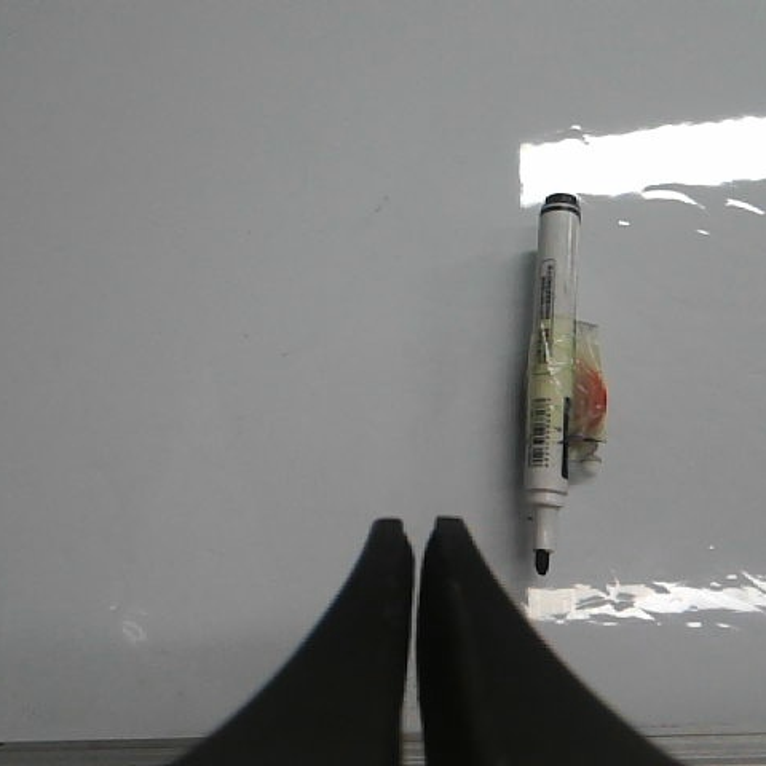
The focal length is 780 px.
- Compared with the jaws, is the marker on the left or the right?
= right
- How far ahead of the fingertips is the marker, measured along the gripper's pointing direction? Use cm.
= 15.7
